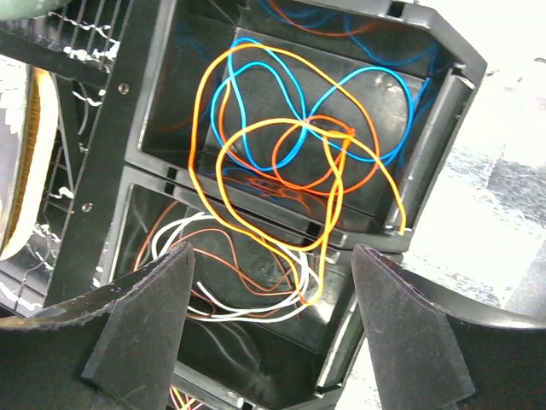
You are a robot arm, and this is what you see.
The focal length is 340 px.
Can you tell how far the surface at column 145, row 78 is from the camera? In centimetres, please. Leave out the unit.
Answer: 19.2
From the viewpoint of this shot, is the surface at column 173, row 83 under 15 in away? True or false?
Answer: True
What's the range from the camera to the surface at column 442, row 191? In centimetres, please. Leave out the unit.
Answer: 22.9
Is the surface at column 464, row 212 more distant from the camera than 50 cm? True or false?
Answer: False
